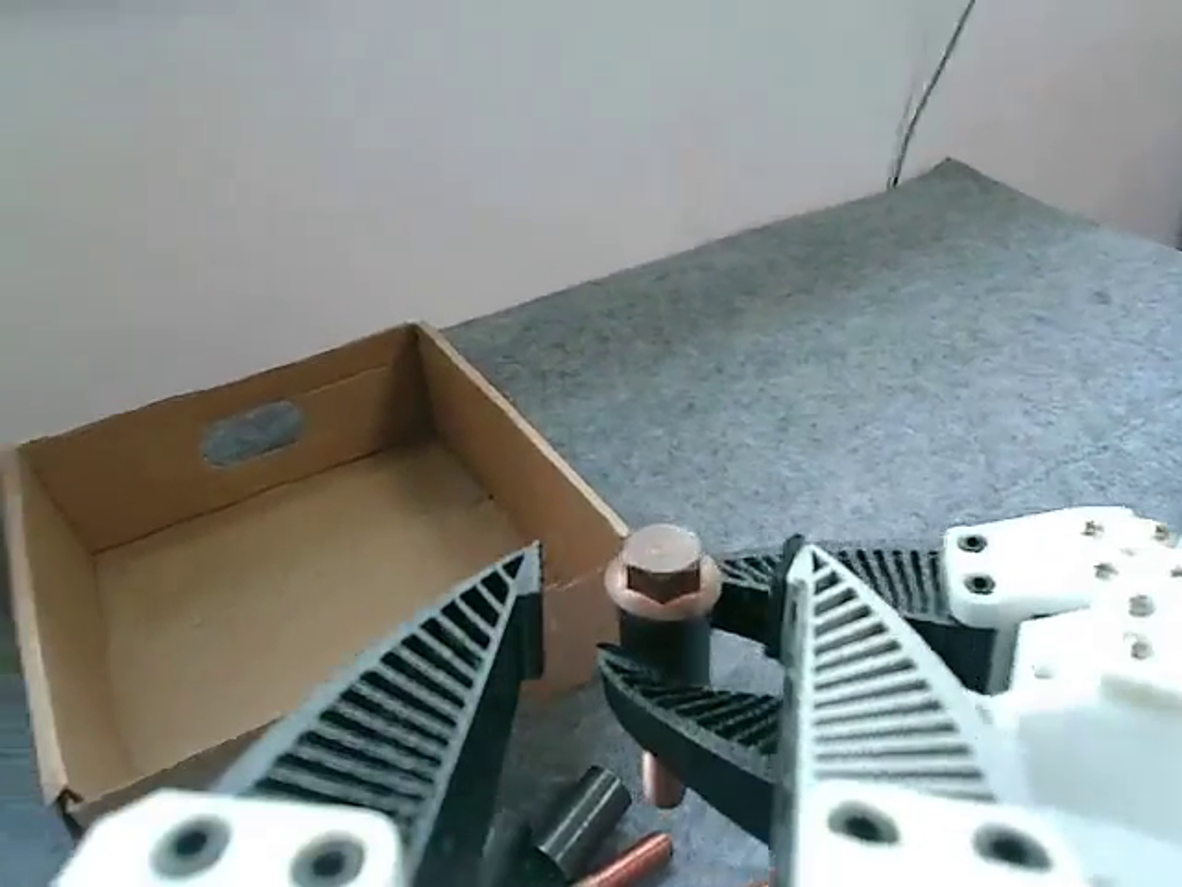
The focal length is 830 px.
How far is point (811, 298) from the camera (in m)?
0.59
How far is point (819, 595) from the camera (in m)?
0.11
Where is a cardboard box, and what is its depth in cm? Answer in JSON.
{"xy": [194, 583], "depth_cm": 40.6}
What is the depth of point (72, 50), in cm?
40.5
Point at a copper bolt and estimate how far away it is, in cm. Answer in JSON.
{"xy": [651, 854], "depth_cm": 27.2}
